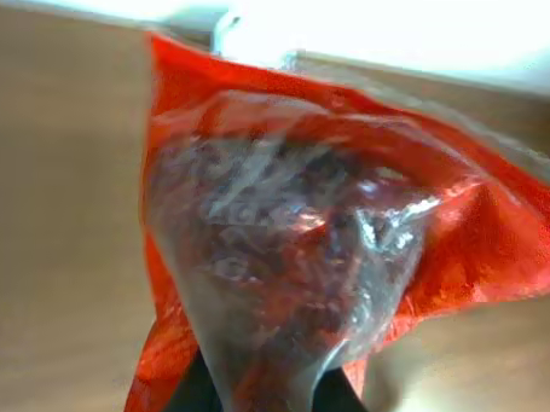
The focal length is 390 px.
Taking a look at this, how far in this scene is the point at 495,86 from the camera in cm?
80.1

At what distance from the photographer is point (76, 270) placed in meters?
0.404

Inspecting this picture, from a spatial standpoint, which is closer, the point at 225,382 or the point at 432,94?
the point at 225,382

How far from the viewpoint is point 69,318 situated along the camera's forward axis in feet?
1.286

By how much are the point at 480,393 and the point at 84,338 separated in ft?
1.934

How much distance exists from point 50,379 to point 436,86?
2.397 ft

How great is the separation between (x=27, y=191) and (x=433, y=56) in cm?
62.5

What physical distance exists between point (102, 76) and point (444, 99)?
57.7cm

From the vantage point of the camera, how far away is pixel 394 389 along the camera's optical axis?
0.548 metres

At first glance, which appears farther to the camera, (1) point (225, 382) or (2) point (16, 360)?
(2) point (16, 360)

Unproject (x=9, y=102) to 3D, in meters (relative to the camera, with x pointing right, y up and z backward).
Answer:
(-0.281, 0.110, -0.407)

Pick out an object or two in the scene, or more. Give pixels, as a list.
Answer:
- packet (340, 222)

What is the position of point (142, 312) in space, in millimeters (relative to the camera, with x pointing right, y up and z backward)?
(-146, -116, -424)

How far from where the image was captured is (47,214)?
0.402 meters

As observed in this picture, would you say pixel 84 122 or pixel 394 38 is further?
pixel 394 38

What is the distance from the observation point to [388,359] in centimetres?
55.3

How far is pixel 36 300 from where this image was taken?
38.2cm

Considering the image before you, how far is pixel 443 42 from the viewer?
61.6cm
